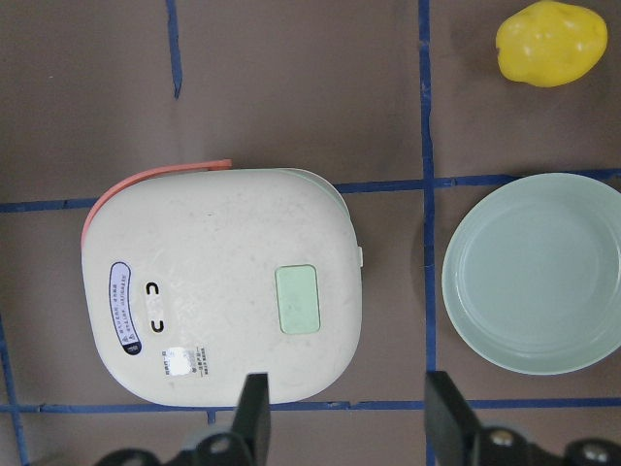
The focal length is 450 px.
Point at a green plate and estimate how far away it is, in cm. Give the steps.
Location: (531, 279)
Opposite edges: (531, 177), (531, 373)
Apparent size = 373 − 177 = 196 px
Actual size ≈ 19.9 cm
Depth = focal length × actual size / apparent size = 450 × 19.9 / 196 = 45.7 cm
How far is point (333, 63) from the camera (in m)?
0.437
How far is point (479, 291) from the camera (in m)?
0.453
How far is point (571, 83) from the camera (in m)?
0.423
